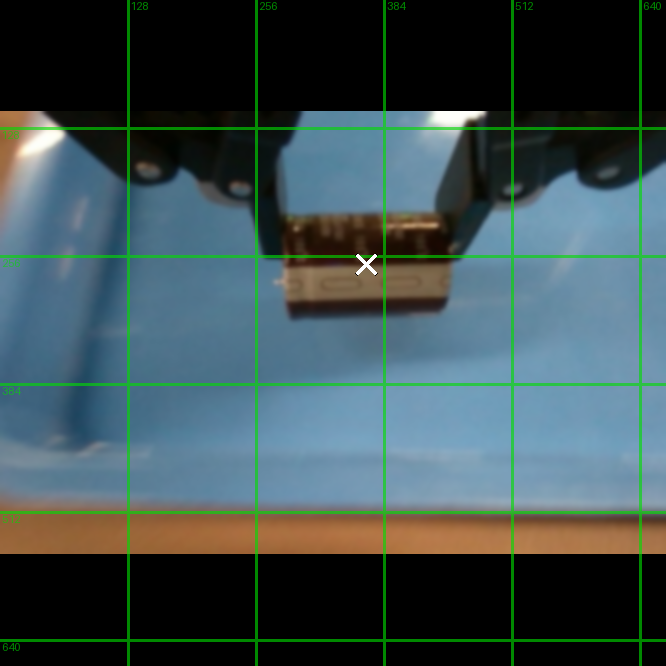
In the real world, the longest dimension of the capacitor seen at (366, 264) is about 47 mm.
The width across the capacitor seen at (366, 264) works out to 29 mm.
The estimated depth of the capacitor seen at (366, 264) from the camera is 140 mm.
